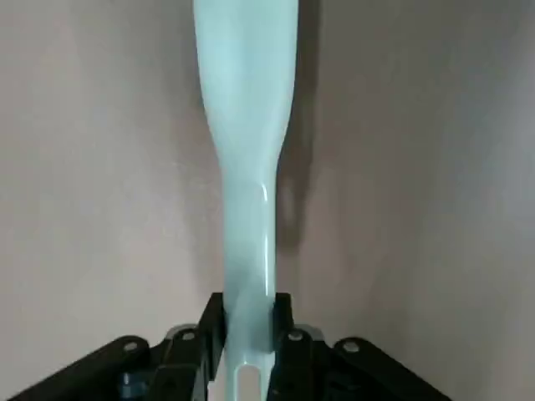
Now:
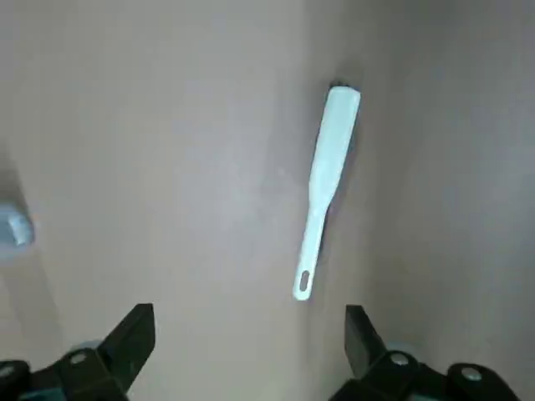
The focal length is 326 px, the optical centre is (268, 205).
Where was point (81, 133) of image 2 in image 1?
out of view
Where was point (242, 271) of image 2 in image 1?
[136, 295]
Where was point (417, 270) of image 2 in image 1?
[500, 275]
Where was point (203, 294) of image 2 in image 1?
[64, 342]
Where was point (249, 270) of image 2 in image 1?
[151, 293]
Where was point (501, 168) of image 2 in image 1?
out of view
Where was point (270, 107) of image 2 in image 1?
out of view
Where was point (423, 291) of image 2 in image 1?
[504, 314]
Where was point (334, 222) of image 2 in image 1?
[333, 183]
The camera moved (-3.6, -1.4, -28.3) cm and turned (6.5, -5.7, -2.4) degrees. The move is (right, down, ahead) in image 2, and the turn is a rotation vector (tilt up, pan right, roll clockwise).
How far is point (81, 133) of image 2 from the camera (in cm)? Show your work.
Same point in image 1: out of view, so can't triangulate
Depth by eye ≈ 48.5 cm
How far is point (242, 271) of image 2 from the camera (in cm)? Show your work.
Same point in image 1: (136, 295)
Lens distortion: small
With the camera's turn undone = (136, 295) rotated by (-6.5, 5.7, 2.4) degrees = (164, 327)
Shift in x = 164 - 242 = -78 px
Pixels from centre = 164 - 268 = -104 px
Depth = (focal length × move right - pixels from centre × move ahead) / shift = (326 × (-3.6) - (-104) × (-28.3)) / (-78) = (-1173.6 - 2943.2) / (-78) = -4116.8 / (-78) = 52.8 cm
